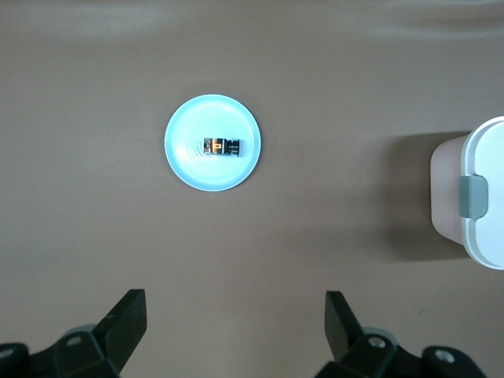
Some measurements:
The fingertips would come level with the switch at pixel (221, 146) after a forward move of 417 millimetres.
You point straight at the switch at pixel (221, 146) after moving 52 millimetres left and 112 millimetres up.
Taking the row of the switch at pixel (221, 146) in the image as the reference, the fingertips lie below it.
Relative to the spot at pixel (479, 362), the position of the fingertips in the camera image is higher.
